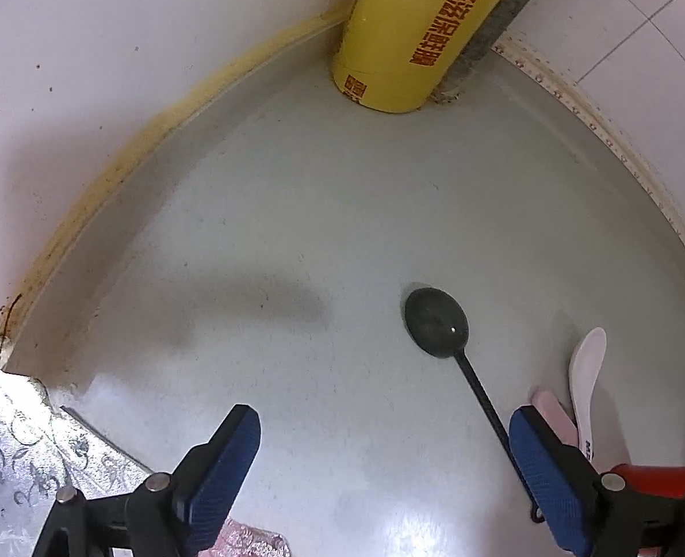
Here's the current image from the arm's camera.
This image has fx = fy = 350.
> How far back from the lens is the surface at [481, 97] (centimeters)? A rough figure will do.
Roughly 31 cm.
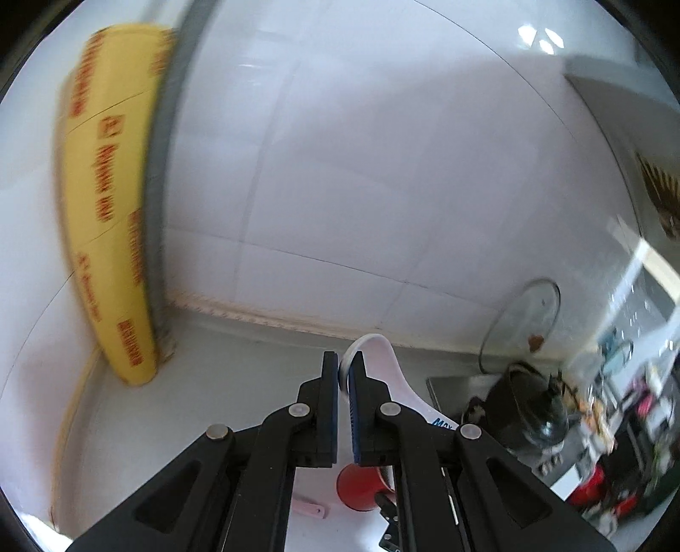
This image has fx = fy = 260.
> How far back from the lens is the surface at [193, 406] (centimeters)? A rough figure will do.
Roughly 33 cm.
